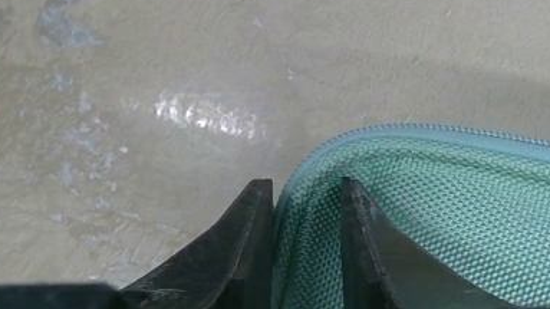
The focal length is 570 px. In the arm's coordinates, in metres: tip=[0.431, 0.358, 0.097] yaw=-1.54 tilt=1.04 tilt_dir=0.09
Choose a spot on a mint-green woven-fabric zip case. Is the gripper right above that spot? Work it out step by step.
Mint-green woven-fabric zip case: pixel (542, 223)
Going straight down, the gripper lands at: (311, 194)
Offset right in the picture ≈ 0.062 m
Offset up in the picture ≈ -0.008 m
Picture right, in the arm's axes = (cos(yaw), sin(yaw)) = (cos(-1.54), sin(-1.54)) = (0.031, -1.000)
Picture up, in the arm's axes = (-sin(yaw), cos(yaw)) = (1.000, 0.031)
Move = offset right · picture right + offset up · picture up = 0.062 · (0.031, -1.000) + (-0.008) · (1.000, 0.031) = (-0.006, -0.062) m
Goal = tip + move = (0.431, 0.358) + (-0.006, -0.062) = (0.425, 0.296) m
Distance to move = √((-0.006)² + (-0.062)²) = 0.062 m
Lined up (within 0.02 m)? 0.062 ≥ 0.02, so no
